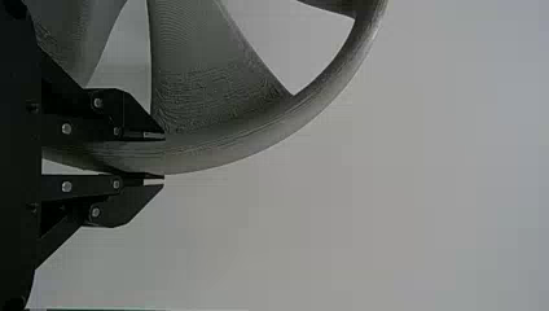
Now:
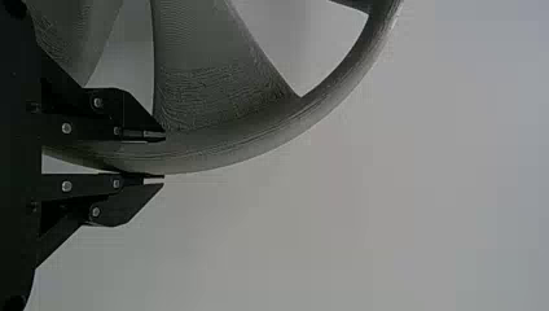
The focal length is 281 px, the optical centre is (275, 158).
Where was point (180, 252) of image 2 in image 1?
[194, 260]
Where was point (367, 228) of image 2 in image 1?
[335, 242]
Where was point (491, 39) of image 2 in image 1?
[426, 94]
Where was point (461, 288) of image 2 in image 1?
[416, 290]
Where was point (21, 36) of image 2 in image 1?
on the gripper
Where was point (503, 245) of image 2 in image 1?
[448, 254]
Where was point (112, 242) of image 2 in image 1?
[144, 254]
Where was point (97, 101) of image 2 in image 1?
on the gripper
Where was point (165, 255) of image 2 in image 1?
[182, 263]
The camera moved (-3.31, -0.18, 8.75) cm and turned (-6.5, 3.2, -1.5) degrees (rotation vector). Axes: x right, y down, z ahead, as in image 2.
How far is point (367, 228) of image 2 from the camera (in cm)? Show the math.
Same point in image 1: (335, 242)
Lens distortion: small
With the camera's turn undone = (335, 242) rotated by (6.5, -3.2, 1.5) degrees = (316, 209)
Shift in x = 316 - 367 = -51 px
Pixels from centre = 316 - 275 = 41 px
Depth = (focal length · move right - pixels from centre · move ahead) / shift = (281 · (-3.31) - 41 · 8.75) / (-51) = (-930.11 - 358.75) / (-51) = -1288.86 / (-51) = 25.3 cm
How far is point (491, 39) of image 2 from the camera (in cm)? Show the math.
Same point in image 1: (426, 94)
Lens distortion: small
With the camera's turn undone = (426, 94) rotated by (6.5, -3.2, 1.5) degrees = (413, 66)
Shift in x = 413 - 491 = -78 px
Pixels from centre = 413 - 275 = 138 px
Depth = (focal length · move right - pixels from centre · move ahead) / shift = (281 · (-3.31) - 138 · 8.75) / (-78) = (-930.11 - 1207.5) / (-78) = -2137.61 / (-78) = 27.4 cm
